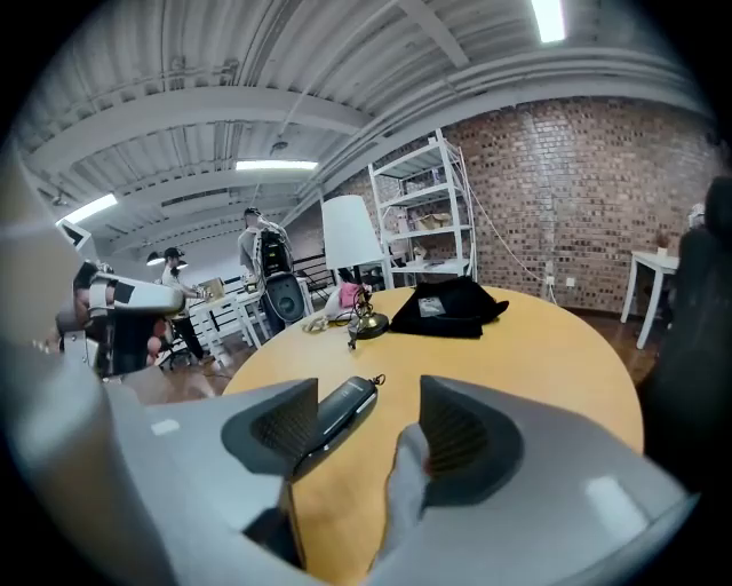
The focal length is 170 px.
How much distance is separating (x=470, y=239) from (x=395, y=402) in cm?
225.9

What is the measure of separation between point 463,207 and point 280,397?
2.481m

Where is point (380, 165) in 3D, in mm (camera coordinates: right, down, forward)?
(225, -2181, 2558)

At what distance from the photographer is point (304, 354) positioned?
0.461m

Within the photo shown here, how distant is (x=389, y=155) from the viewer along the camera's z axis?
235.6 centimetres

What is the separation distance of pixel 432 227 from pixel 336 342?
1.644 meters

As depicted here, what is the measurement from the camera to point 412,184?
2.264 meters

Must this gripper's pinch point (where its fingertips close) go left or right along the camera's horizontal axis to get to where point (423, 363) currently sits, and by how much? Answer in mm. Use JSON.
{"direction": "right", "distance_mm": 127}

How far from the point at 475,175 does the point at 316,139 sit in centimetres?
254.6

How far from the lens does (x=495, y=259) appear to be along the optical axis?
1816mm

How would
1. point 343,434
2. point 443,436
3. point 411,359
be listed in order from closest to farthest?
point 443,436
point 343,434
point 411,359

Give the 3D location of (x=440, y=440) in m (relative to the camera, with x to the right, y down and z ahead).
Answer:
(0.037, 0.074, 0.067)

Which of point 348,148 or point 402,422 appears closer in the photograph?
point 402,422

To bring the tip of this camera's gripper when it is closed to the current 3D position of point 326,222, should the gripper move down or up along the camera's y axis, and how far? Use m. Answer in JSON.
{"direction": "up", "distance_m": 0.233}

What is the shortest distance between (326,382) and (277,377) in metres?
0.143

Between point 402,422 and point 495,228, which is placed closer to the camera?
point 402,422

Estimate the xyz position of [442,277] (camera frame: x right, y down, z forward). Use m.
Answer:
(1.089, -0.217, 2.383)

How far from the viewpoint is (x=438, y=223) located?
64.66 inches

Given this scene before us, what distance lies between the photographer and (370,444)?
19.6cm

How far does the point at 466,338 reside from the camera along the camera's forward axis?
0.382 m

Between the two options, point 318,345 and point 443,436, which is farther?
point 318,345

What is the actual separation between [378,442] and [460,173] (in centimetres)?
251.0

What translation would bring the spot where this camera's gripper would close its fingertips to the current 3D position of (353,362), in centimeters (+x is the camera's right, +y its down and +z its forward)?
(-2.4, 11.3, 28.6)

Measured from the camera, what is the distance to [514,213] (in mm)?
1492

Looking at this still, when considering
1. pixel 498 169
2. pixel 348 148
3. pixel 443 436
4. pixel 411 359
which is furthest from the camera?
pixel 348 148

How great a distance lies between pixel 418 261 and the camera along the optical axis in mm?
2403

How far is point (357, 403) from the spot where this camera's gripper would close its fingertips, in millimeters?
157
